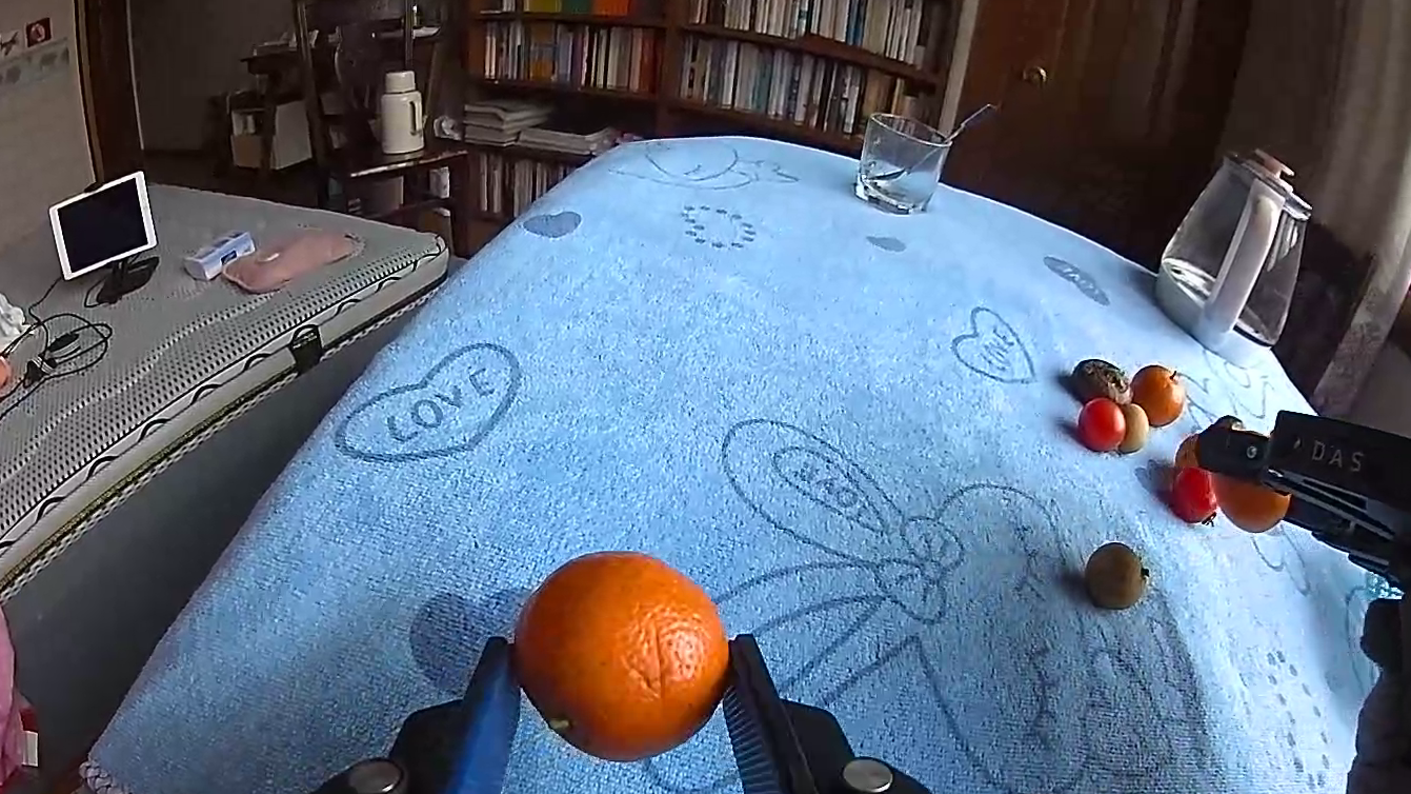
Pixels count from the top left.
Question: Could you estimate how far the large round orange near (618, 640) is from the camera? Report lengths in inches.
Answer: 4.0in.

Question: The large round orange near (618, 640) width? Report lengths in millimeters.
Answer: 37mm.

